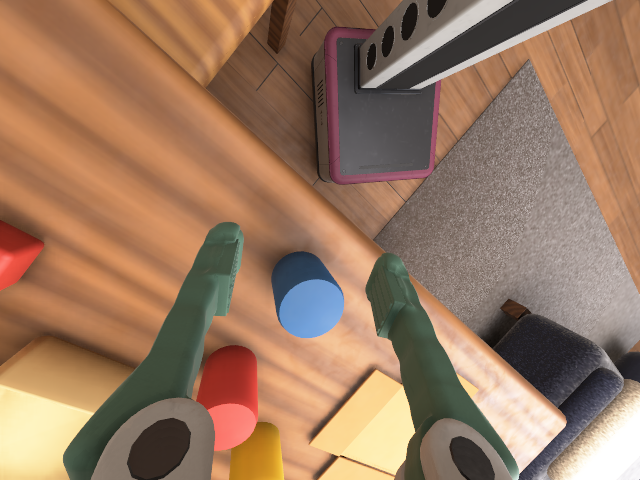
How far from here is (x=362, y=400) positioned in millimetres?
333

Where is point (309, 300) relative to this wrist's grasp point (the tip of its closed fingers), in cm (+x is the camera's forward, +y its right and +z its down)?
(6.6, -0.3, 3.7)

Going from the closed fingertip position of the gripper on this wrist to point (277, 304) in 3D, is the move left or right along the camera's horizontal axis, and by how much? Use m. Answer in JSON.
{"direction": "left", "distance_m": 0.029}

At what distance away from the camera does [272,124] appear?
904 millimetres

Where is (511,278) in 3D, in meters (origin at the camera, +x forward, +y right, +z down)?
(1.448, 1.133, 0.228)

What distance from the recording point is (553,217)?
54.91 inches

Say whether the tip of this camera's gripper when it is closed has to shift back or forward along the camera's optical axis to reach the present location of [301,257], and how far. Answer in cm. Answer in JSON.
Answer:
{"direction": "forward", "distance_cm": 10.6}

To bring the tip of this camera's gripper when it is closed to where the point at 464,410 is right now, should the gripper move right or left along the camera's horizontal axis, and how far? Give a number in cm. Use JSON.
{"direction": "right", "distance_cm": 4.6}

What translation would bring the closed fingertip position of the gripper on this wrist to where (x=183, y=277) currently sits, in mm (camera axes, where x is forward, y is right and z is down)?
(100, -125, 24)

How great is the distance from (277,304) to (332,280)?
5.0 cm

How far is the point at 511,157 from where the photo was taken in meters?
1.204

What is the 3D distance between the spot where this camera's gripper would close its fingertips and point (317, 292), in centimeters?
7.3

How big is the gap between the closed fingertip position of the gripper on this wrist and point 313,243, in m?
0.125

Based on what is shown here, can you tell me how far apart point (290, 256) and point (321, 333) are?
0.080 m

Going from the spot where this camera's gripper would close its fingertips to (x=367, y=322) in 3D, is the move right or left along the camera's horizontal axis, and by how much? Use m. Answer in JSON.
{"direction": "right", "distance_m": 0.066}

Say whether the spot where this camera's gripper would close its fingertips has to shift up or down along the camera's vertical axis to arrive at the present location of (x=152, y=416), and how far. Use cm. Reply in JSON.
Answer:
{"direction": "down", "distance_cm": 2.2}

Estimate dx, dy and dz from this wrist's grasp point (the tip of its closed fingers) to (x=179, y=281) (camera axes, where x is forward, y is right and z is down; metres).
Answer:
(0.100, -0.129, 0.028)

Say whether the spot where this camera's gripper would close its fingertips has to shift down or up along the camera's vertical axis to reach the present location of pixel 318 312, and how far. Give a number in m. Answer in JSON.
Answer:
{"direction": "down", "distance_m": 0.049}

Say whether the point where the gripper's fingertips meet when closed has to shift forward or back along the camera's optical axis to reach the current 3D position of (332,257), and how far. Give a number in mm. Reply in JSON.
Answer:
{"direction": "forward", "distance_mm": 135}

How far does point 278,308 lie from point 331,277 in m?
0.052
